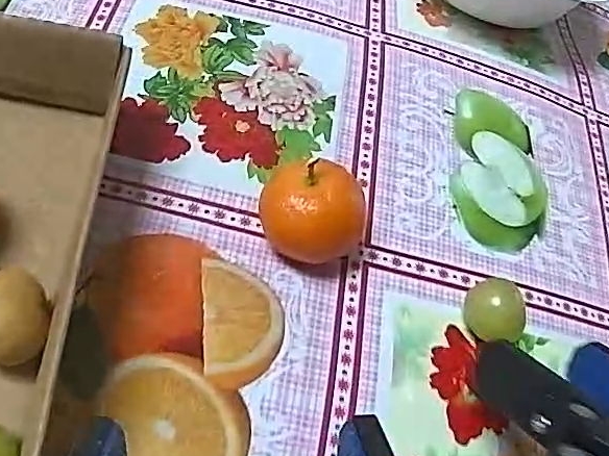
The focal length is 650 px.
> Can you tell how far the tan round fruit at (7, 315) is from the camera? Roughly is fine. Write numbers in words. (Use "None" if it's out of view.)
seventeen centimetres
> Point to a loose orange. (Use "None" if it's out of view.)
(312, 208)
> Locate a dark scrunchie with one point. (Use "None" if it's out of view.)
None
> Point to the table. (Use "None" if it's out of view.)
(470, 127)
